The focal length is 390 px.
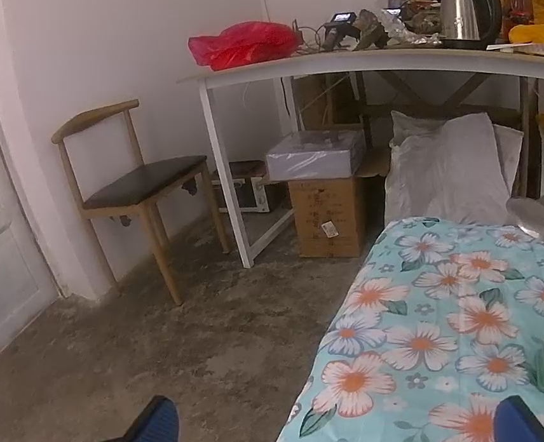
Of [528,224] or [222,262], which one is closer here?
[528,224]

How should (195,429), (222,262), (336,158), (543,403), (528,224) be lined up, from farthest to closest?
1. (222,262)
2. (336,158)
3. (195,429)
4. (528,224)
5. (543,403)

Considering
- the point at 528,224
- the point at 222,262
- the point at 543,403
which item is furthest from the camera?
the point at 222,262

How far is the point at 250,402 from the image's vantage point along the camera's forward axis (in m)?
0.879

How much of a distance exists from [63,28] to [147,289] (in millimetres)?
1096

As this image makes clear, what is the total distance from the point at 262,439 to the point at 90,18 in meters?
1.596

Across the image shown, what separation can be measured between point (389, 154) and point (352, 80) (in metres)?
0.824

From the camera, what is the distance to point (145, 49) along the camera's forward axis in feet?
5.177

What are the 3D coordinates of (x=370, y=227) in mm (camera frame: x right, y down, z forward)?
(370, 19, 1454)

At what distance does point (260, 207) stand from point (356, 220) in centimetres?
63.7

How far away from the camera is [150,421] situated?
0.089 meters

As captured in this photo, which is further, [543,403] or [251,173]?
[251,173]

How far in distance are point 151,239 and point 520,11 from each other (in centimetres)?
140.5

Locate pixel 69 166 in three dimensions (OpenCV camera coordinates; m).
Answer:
(-0.722, -0.222, 1.258)

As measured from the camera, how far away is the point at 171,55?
171.2cm

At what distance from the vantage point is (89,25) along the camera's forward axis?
1317 mm

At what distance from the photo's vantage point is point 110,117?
1.465m

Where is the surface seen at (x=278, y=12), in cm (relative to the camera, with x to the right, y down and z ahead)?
(-1.0, -132.0, 221.3)

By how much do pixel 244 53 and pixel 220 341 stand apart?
2.744 feet

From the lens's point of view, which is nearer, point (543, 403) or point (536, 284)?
point (543, 403)

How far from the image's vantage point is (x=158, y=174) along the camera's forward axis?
1.352 m

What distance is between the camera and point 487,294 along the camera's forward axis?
34.9cm

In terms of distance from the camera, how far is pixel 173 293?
130.6 centimetres
